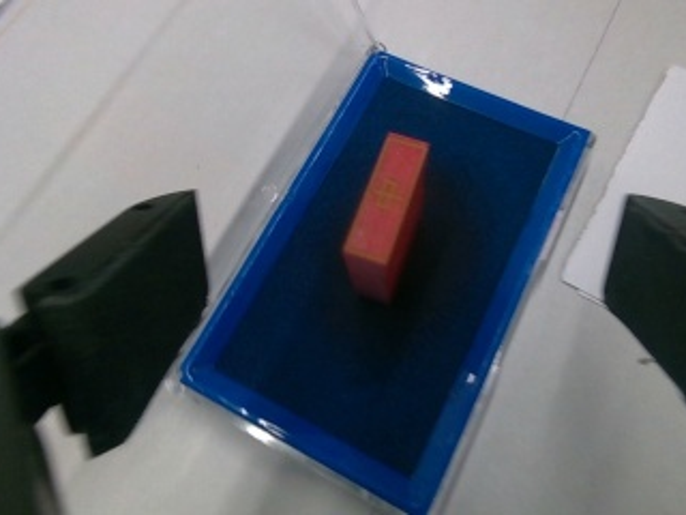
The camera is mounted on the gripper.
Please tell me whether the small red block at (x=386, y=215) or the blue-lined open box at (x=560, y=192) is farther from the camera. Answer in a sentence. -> For the small red block at (x=386, y=215) versus the blue-lined open box at (x=560, y=192), the deeper object is the blue-lined open box.
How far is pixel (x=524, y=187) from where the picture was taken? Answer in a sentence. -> Measured from the camera, pixel (x=524, y=187) is 5.9 inches away.
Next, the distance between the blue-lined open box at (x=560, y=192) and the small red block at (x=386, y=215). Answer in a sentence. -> The 3D distance between the blue-lined open box at (x=560, y=192) and the small red block at (x=386, y=215) comes to 2.5 inches.
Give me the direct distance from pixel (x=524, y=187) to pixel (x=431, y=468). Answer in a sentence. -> As the crow flies, pixel (x=524, y=187) to pixel (x=431, y=468) is 3.6 inches.
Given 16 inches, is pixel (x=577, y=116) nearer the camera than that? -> Yes
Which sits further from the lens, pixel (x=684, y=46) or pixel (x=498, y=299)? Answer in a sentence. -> Between pixel (x=498, y=299) and pixel (x=684, y=46), the greater distance from the camera belongs to pixel (x=684, y=46).
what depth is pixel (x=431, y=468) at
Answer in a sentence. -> The camera's distance to pixel (x=431, y=468) comes out to 5.0 inches.
